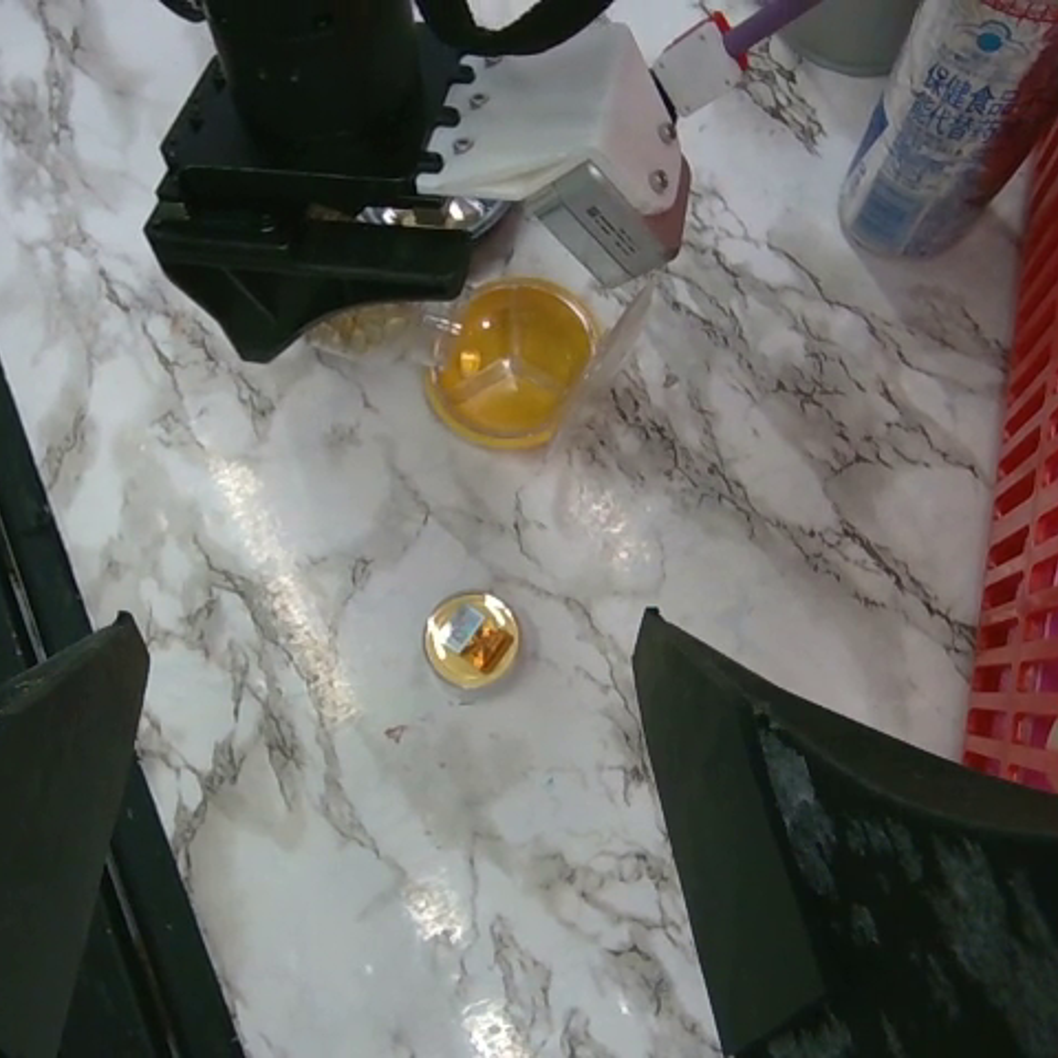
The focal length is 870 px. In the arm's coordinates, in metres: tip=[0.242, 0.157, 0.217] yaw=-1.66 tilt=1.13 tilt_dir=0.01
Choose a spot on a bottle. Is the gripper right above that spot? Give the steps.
Bottle: pixel (986, 71)
Where the gripper would land: (509, 705)
Offset right in the picture ≈ 0.156 m
Offset up in the picture ≈ 0.174 m
Picture right, in the arm's axes = (cos(yaw), sin(yaw)) = (cos(-1.66), sin(-1.66)) = (-0.089, -0.996)
Picture up, in the arm's axes = (-sin(yaw), cos(yaw)) = (0.996, -0.089)
Move = offset right * picture right + offset up * picture up = 0.156 * (-0.089, -0.996) + 0.174 * (0.996, -0.089) = (0.159, -0.171) m
New position = tip + move = (0.242, 0.157) + (0.159, -0.171) = (0.401, -0.014) m
Distance to move = sqrt(0.159^2 + (-0.171)^2) = 0.233 m
Lined up (within 0.02 m)? 0.233 >= 0.02, so no
